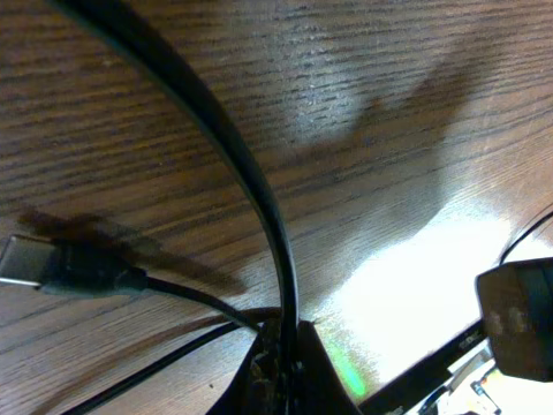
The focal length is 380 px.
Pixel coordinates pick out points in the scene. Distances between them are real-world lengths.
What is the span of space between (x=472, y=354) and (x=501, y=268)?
1.175 feet

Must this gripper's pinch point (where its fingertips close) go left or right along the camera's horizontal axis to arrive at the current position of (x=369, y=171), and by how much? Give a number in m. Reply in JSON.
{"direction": "right", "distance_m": 0.025}

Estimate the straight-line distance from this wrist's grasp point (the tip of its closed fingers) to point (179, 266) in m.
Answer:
0.035

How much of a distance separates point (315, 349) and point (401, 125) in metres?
0.070

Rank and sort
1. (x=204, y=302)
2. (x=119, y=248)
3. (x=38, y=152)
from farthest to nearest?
1. (x=204, y=302)
2. (x=119, y=248)
3. (x=38, y=152)

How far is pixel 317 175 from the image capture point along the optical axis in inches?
4.11

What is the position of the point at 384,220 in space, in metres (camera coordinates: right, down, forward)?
(0.042, 0.005, 0.142)

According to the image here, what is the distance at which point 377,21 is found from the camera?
0.082 m

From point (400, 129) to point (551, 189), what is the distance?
19.9cm

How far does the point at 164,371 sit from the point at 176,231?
0.063m

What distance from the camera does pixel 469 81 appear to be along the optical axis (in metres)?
0.114

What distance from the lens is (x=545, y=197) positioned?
246 mm

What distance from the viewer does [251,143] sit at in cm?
8.5

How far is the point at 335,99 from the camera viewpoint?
9.0 cm

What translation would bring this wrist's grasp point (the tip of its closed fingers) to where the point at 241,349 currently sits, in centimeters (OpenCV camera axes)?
(-1.8, 2.2, 5.2)

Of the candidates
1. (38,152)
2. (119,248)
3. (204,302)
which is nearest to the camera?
(38,152)

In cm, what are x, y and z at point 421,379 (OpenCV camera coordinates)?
(15.5, 18.5, 39.1)

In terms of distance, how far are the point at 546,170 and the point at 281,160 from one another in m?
0.198

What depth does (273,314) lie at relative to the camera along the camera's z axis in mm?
142

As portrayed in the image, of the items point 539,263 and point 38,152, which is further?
point 539,263

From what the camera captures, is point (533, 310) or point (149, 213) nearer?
point (149, 213)

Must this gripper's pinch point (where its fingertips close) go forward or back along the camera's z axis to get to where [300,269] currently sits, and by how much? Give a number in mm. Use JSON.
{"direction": "forward", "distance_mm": 37}

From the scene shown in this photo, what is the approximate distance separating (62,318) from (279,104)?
0.070 metres

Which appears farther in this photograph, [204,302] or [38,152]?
[204,302]

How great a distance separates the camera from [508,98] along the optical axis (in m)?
0.134

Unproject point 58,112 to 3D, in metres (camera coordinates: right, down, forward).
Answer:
(-0.035, -0.015, 0.061)

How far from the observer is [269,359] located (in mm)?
71
